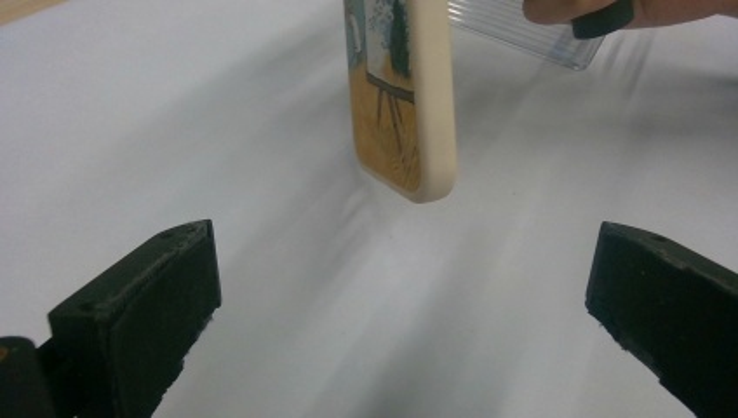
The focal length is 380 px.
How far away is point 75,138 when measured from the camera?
218 mm

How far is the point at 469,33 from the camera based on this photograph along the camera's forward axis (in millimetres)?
307

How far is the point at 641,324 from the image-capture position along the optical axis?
7.7 cm

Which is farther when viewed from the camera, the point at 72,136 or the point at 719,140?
the point at 719,140

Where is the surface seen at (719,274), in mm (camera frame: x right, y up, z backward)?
(61, -11, -65)

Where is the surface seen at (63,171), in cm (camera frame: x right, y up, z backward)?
(-16.6, 2.0, -20.3)

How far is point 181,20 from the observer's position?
29.9 cm

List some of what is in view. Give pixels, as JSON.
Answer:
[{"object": "phone case", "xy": [406, 96]}, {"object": "clear tray", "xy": [530, 32]}]

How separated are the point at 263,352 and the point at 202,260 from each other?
8.9cm

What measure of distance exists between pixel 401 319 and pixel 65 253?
15.9 cm

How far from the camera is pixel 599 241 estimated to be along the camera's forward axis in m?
0.087

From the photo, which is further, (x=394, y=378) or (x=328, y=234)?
(x=328, y=234)

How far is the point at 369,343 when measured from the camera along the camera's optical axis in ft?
0.520

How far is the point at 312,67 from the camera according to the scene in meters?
0.269

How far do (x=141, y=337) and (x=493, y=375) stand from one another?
13.6cm

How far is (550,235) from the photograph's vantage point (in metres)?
0.194

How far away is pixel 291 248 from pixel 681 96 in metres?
0.293
